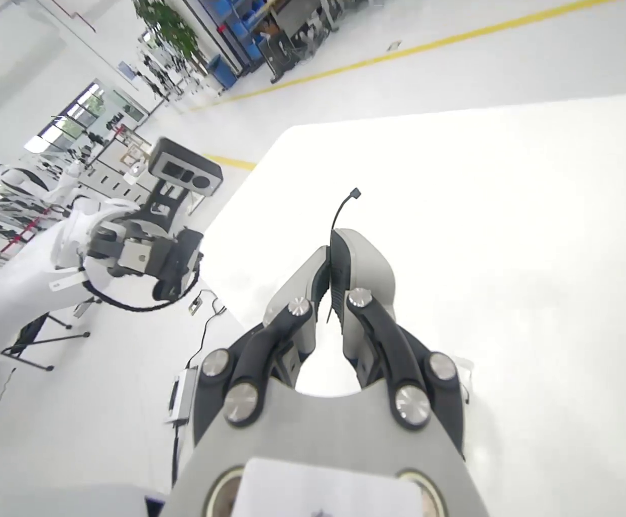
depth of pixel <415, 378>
Roughly 6.2cm
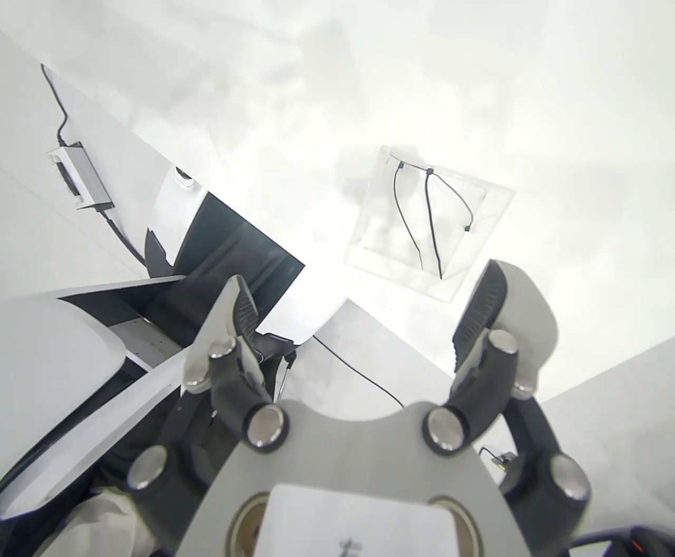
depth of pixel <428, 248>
Roughly 21.6cm
